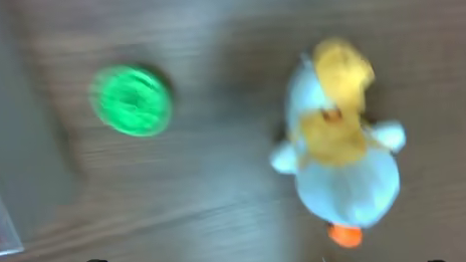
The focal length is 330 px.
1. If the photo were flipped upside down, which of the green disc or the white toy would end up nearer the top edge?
the white toy
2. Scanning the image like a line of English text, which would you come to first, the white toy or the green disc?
the green disc
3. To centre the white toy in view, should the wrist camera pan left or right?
right
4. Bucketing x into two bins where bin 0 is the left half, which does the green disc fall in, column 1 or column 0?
column 0
